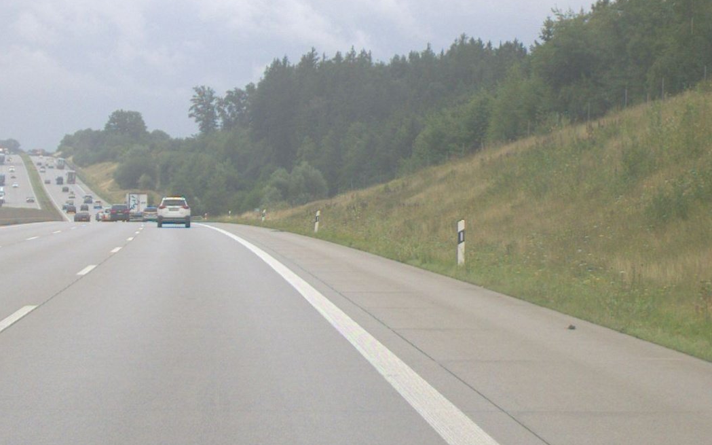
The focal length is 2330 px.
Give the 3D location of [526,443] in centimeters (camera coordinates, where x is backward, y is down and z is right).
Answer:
(-1414, 133, 103)

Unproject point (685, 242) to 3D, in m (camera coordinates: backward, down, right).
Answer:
(-47.86, 0.40, 6.72)

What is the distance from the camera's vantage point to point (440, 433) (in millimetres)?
14713

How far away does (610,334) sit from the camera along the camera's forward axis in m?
25.1

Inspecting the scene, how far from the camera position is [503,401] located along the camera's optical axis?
1711cm

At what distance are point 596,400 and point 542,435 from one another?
2721 millimetres

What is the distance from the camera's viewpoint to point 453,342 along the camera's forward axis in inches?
933

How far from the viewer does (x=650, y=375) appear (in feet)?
64.1

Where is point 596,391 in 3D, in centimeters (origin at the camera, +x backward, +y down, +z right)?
(-1793, 129, 184)

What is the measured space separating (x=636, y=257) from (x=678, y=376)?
29415 millimetres

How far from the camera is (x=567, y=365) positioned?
810 inches

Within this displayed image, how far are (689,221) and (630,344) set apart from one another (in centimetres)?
2770

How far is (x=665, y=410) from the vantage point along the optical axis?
16.4 m

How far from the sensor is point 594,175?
78.1 m

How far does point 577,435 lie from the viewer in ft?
48.2
